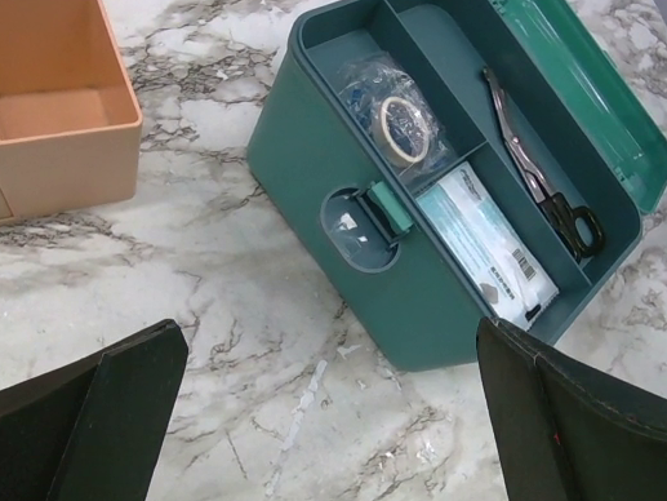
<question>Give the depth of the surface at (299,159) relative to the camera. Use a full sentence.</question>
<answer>The camera sees the surface at (299,159) at a depth of 29.8 centimeters.</answer>
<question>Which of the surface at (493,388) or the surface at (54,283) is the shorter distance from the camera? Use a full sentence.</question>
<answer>Out of the surface at (493,388) and the surface at (54,283), closest to the camera is the surface at (493,388).</answer>
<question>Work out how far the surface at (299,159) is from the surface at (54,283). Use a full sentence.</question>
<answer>In the real scene, the surface at (299,159) and the surface at (54,283) are separated by 15.9 centimeters, point to point.</answer>
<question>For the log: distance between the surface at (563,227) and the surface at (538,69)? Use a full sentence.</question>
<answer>The distance from the surface at (563,227) to the surface at (538,69) is 10.5 centimeters.</answer>
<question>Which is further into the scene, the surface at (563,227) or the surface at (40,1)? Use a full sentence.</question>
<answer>Measured from the camera, the farther of the surface at (563,227) and the surface at (40,1) is the surface at (563,227).</answer>
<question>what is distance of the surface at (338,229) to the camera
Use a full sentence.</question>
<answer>The distance from the camera to the surface at (338,229) is 25.6 centimeters.</answer>
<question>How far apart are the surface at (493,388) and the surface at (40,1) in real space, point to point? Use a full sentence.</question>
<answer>Between the surface at (493,388) and the surface at (40,1), the distance is 28.1 centimeters.</answer>
